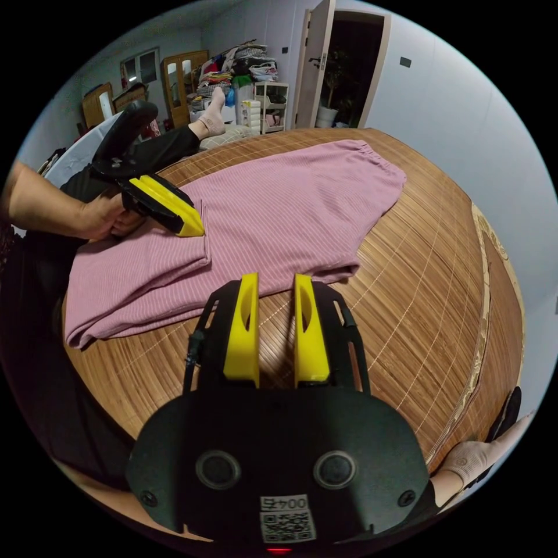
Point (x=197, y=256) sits 18.8 cm from the camera.
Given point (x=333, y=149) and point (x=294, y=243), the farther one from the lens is point (x=333, y=149).
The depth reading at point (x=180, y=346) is 17.6 cm.
